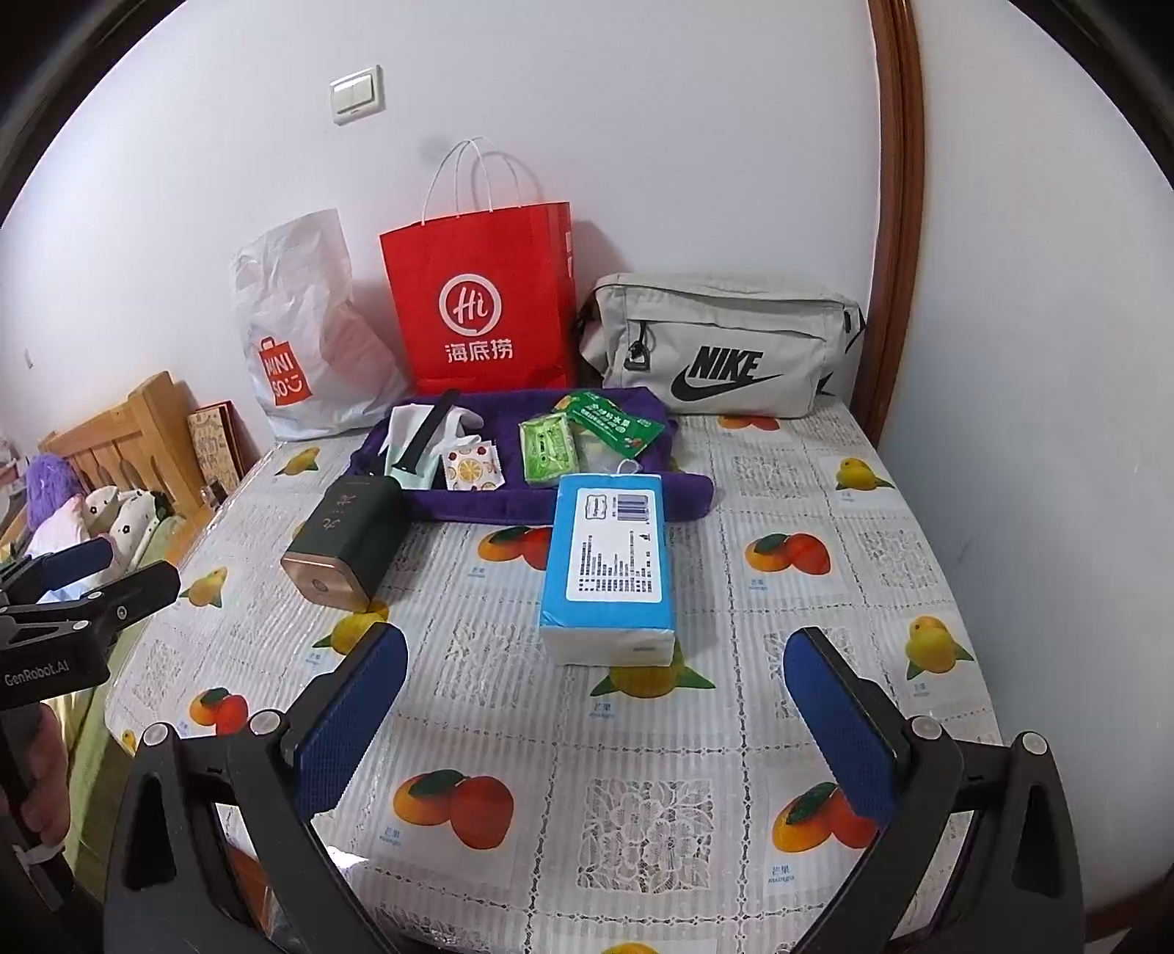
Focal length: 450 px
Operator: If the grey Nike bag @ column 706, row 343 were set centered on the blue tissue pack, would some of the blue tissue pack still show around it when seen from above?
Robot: No.
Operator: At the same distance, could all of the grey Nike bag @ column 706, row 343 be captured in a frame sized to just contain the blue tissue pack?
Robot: No.
